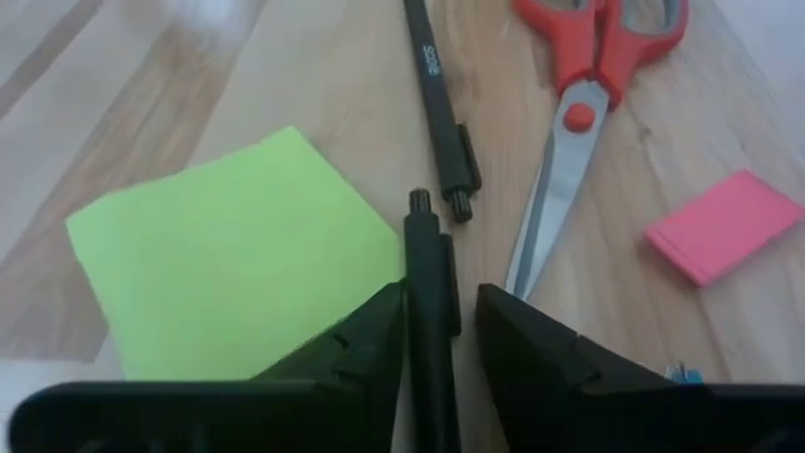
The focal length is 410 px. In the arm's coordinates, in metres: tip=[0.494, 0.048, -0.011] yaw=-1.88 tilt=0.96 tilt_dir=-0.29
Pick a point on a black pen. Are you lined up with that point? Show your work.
Black pen: pixel (429, 290)
Going straight down, the gripper lands at: (444, 298)
Gap right in the image ≈ -0.003 m
Gap up in the image ≈ 0.001 m
Image right, in the arm's axes = (cos(yaw), sin(yaw)) = (cos(-1.88), sin(-1.88)) = (-0.304, -0.953)
Image up, in the arm's axes = (-sin(yaw), cos(yaw)) = (0.953, -0.304)
Move = gap right * image right + gap up * image up = -0.003 * (-0.304, -0.953) + 0.001 * (0.953, -0.304) = (0.002, 0.003) m
Target = tip + move = (0.494, 0.048) + (0.002, 0.003) = (0.496, 0.051) m
Length of the move = sqrt(0.002^2 + 0.003^2) = 0.004 m
Lined up (within 0.02 m)? 0.004 < 0.02, so yes
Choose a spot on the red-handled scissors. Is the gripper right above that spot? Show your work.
Red-handled scissors: pixel (591, 102)
Going straight down, the gripper lands at: (444, 298)
Gap right in the image ≈ 0.059 m
Gap up in the image ≈ 0.075 m
Image right, in the arm's axes = (cos(yaw), sin(yaw)) = (cos(-1.88), sin(-1.88)) = (-0.304, -0.953)
Image up, in the arm's axes = (-sin(yaw), cos(yaw)) = (0.953, -0.304)
Move = gap right * image right + gap up * image up = 0.059 * (-0.304, -0.953) + 0.075 * (0.953, -0.304) = (0.054, -0.079) m
Target = tip + move = (0.494, 0.048) + (0.054, -0.079) = (0.548, -0.031) m
Length of the move = sqrt(0.054^2 + (-0.079)^2) = 0.096 m
Lined up (within 0.02 m)? 0.096 >= 0.02, so no
